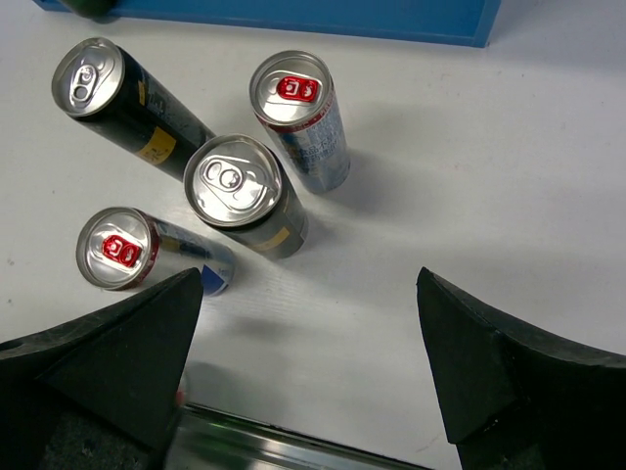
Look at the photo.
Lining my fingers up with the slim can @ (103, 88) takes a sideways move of 13.3 cm left.
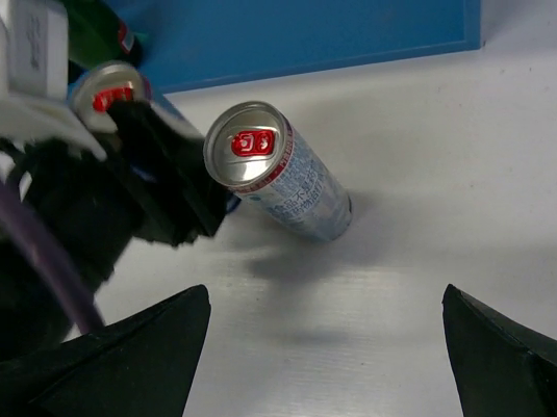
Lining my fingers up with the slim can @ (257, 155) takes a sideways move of 3.9 cm left.
